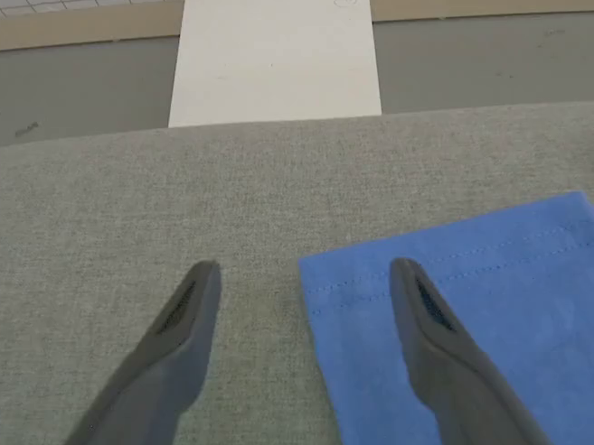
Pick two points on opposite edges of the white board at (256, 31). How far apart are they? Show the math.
True span ≈ 22.3 cm
Endpoints: (180, 36), (371, 24)
Span in the image = sqrt((371 - 180)^2 + (36 - 24)^2) = 191 px
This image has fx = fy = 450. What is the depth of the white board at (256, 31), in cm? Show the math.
Distance = focal length * true span / span in the image = 450 * 22.3 / 191 = 52.5 cm
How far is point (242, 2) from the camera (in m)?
0.538
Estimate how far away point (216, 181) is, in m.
0.193
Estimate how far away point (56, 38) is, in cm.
71.9
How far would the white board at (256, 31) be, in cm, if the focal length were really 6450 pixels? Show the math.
Distance = focal length * true span / span in the image = 6450 * 22.3 / 191 = 753.1 cm
